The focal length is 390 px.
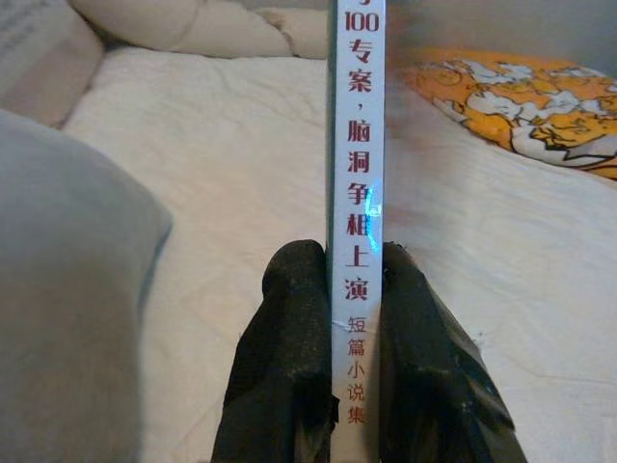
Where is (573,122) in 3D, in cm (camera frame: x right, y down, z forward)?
(58.2, -25.0, 87.0)

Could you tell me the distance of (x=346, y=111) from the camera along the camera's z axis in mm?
75

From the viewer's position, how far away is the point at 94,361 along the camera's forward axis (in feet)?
0.709

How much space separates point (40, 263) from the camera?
0.702 ft

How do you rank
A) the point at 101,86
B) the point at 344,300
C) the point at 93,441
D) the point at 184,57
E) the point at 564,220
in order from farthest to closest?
the point at 184,57 → the point at 101,86 → the point at 564,220 → the point at 93,441 → the point at 344,300

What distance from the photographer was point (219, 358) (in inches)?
12.23

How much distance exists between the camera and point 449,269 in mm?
441

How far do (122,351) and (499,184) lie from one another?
57.7cm

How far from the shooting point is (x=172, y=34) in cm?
88.9

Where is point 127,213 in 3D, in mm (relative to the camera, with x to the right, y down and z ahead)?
(-148, -16, 315)

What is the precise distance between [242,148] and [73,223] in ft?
1.217

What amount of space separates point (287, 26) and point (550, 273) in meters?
0.871

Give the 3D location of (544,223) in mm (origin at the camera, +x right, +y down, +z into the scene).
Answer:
(323, -15, 544)

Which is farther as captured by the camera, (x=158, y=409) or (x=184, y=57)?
(x=184, y=57)

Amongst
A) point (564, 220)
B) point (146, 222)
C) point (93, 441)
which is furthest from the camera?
point (564, 220)

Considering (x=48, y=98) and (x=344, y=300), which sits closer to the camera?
(x=344, y=300)

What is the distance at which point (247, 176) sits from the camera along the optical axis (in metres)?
0.536

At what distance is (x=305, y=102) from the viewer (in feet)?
2.540

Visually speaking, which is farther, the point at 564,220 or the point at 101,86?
the point at 101,86

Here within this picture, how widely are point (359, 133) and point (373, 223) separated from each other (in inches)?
0.68

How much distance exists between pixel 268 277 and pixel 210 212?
0.396 meters

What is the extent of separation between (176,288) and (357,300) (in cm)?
31.9

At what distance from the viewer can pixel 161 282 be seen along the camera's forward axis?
36.4 cm
